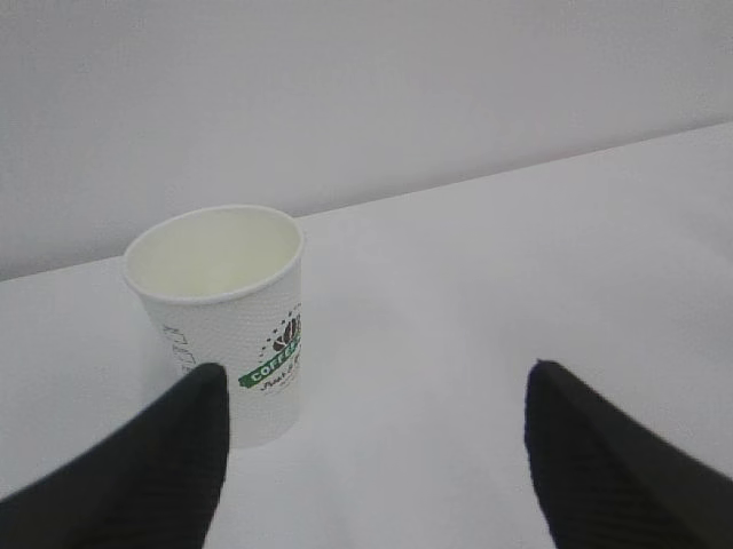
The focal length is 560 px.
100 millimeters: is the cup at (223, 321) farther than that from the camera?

yes

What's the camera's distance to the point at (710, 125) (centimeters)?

Looks like 72.3 centimeters.

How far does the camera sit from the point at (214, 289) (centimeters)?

Roughly 32.9 centimeters.

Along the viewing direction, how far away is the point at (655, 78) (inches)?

Approximately 25.3 inches.

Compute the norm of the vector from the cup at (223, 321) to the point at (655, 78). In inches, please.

23.5 inches or so.

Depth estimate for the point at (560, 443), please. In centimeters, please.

10.1 centimeters or so.

